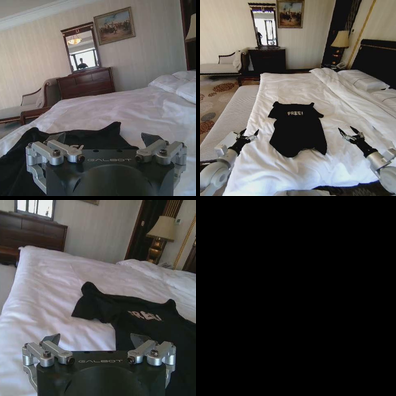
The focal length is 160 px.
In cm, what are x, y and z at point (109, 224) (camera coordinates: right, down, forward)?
(25.0, -162.0, 356.0)

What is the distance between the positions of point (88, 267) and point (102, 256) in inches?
107.69

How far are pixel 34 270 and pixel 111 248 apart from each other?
3178 mm

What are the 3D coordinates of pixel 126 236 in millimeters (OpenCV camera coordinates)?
(665, -1421, 3819)

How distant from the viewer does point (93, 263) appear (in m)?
1.427

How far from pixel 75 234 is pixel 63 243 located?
23.34 inches

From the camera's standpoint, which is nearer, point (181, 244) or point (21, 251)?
point (21, 251)

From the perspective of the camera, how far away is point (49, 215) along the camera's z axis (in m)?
3.068

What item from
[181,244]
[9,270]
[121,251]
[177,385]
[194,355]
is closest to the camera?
[177,385]

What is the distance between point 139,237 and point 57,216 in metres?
1.837

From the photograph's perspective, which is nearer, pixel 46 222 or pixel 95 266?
pixel 95 266

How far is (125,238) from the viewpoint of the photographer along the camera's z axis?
3.823m

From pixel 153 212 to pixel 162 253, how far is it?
1193 millimetres

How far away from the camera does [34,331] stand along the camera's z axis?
0.392m

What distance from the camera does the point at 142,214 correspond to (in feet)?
11.692

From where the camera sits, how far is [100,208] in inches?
132.46

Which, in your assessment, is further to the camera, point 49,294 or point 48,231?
point 48,231

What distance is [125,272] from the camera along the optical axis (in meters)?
1.352

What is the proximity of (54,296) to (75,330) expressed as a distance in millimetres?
236

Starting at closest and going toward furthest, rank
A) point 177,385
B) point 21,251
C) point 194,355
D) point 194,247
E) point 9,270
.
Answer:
point 177,385
point 194,355
point 9,270
point 21,251
point 194,247

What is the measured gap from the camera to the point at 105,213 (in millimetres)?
3433

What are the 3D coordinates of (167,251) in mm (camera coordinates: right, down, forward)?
(1162, -778, 2769)

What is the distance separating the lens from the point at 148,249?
12.344 ft
